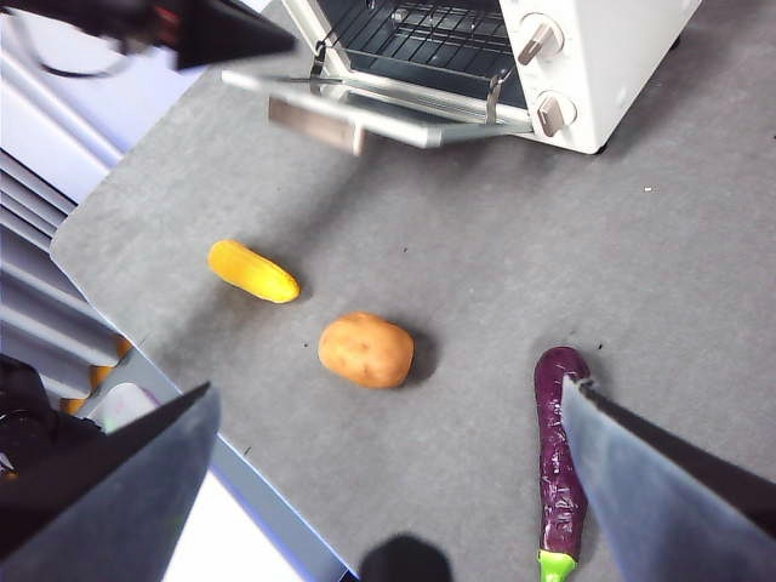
To blur out the eggplant for privacy, which half of the image should I blur, left or right?
Right

If the robot clears objects from left to right in the image, which does it pick first, the yellow corn cob or the eggplant?
The yellow corn cob

If the picture loses rows of pixels from its bottom, does the eggplant outlast the yellow corn cob?
No

In a depth map coloured red for near and blue for far, would the yellow corn cob be redder than the eggplant?
No

Would a camera move just long enough to touch the yellow corn cob be too short to touch the eggplant?
No

If objects in the photo were listed from top to bottom, which of the yellow corn cob or the eggplant would come later?
The eggplant

